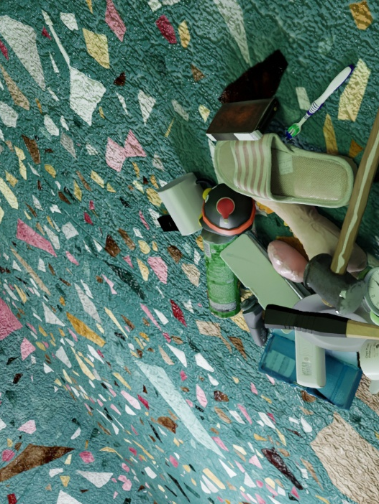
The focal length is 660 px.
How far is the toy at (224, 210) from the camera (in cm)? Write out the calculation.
Edge pixels: (201, 210), (255, 210)
Real span across the view ≈ 9.6 cm
Span in the image = 255 - 201 = 54 px
Depth = focal length × real span / span in the image = 660 × 9.6 / 54 = 117.3 cm
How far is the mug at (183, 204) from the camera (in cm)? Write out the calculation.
Edge pixels: (188, 173), (187, 235)
Real span across the view ≈ 12.1 cm
Span in the image = √((188 - 187)² + (235 - 173)²) = 62 px
Depth = focal length × real span / span in the image = 660 × 12.1 / 62 = 128.8 cm
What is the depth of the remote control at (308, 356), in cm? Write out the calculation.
Edge pixels: (303, 332), (305, 387)
Real span across the view ≈ 10.6 cm
Span in the image = √((305 - 303)² + (387 - 332)²) = 55 px
Depth = focal length × real span / span in the image = 660 × 10.6 / 55 = 127.2 cm
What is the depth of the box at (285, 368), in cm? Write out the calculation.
Edge pixels: (264, 347), (357, 388)
Real span across the view ≈ 20.5 cm
Span in the image = √((357 - 264)² + (388 - 347)²) = 102 px
Depth = focal length × real span / span in the image = 660 × 20.5 / 102 = 132.6 cm
